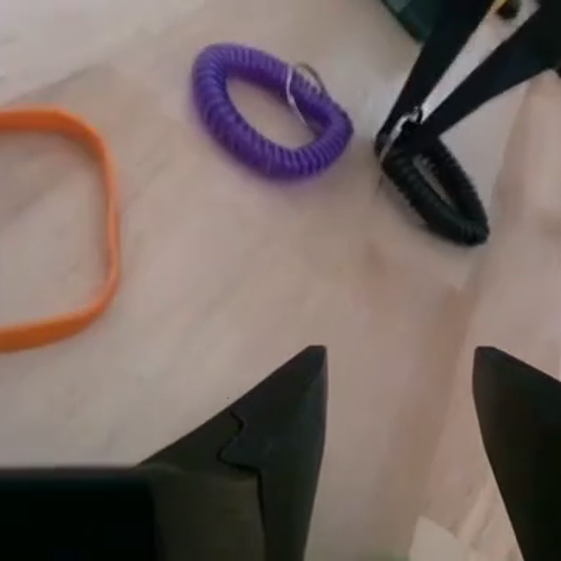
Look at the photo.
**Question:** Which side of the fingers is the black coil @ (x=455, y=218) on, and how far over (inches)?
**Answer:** 1.0 inches right, more or less.

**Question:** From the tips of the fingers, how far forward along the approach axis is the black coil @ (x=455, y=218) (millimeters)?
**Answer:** 89 millimeters ahead.

